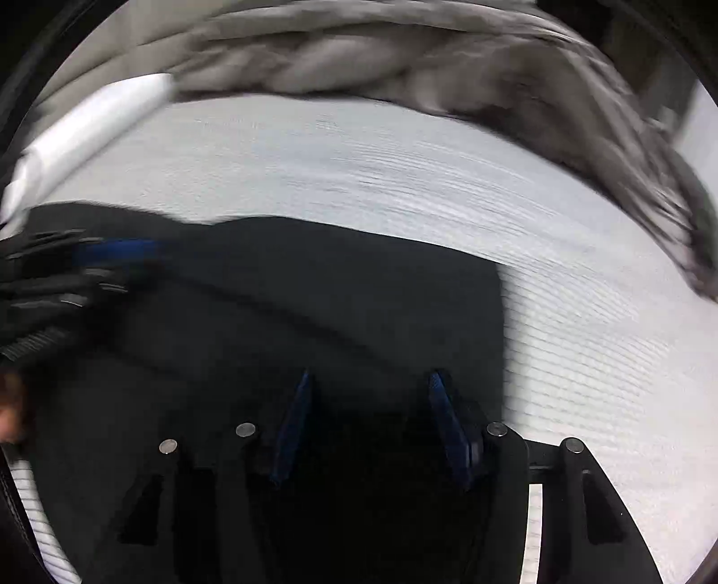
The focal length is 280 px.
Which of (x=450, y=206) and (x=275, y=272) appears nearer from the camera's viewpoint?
(x=275, y=272)

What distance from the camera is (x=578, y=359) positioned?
141 mm

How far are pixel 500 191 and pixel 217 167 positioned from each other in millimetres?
294

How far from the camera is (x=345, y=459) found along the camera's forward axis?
4.03 inches

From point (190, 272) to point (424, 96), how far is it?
0.499 meters

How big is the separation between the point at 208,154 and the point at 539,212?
375 mm

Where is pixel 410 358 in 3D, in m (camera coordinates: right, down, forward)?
(0.020, 0.025, 0.128)

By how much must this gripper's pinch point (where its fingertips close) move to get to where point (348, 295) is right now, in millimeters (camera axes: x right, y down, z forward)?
(-11, -42, 15)

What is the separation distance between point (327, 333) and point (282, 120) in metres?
0.335

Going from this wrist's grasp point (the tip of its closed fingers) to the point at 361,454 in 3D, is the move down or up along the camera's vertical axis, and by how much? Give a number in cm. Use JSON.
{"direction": "down", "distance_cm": 2.6}

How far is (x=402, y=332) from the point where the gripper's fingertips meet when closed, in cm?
2.9

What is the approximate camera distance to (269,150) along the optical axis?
0.256 metres

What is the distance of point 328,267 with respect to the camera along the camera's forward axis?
154 millimetres

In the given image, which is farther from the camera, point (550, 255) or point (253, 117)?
point (253, 117)

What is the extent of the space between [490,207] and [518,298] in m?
0.097

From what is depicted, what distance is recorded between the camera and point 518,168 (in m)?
0.266

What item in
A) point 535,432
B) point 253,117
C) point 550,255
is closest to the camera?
point 535,432

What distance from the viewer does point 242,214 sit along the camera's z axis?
0.639 feet

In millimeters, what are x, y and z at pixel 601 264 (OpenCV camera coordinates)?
(224, -39, 191)

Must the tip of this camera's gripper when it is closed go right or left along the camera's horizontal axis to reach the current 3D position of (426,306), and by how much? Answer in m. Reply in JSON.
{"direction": "right", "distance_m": 0.031}

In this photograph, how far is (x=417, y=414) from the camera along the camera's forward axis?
111mm

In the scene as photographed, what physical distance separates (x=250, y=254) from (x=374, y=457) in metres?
0.130

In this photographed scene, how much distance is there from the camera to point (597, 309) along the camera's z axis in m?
0.164

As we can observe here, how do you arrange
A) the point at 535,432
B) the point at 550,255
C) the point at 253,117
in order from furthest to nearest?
1. the point at 253,117
2. the point at 550,255
3. the point at 535,432

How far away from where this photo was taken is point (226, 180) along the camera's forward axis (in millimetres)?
223

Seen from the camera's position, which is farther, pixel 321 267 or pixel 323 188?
pixel 323 188

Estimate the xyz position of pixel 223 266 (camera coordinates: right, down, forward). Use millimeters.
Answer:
(-86, -24, 149)
